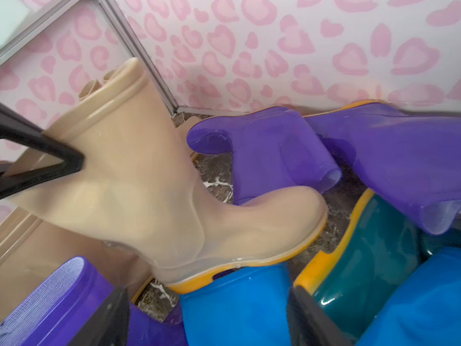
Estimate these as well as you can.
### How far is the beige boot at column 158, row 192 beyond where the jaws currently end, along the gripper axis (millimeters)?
I'd say 147 millimeters.

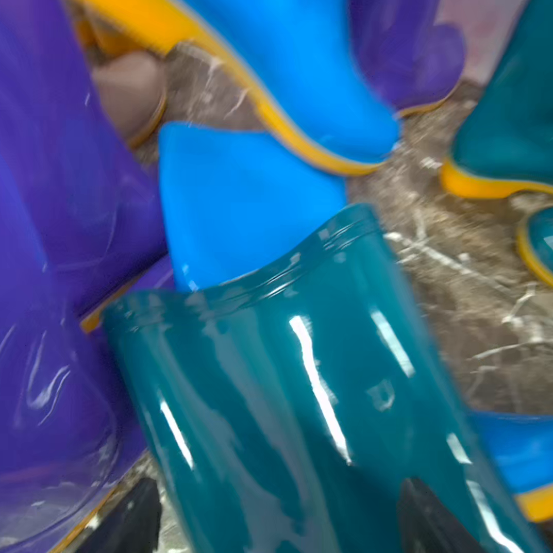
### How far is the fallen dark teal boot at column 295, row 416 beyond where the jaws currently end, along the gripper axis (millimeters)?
I'd say 71 millimeters.

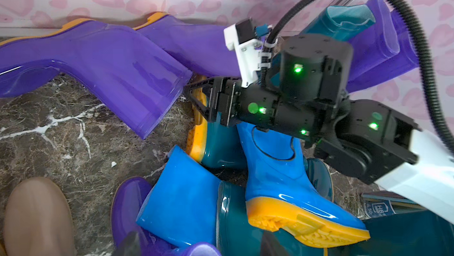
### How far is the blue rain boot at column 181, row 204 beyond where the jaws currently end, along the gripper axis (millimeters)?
I'd say 209 millimeters.

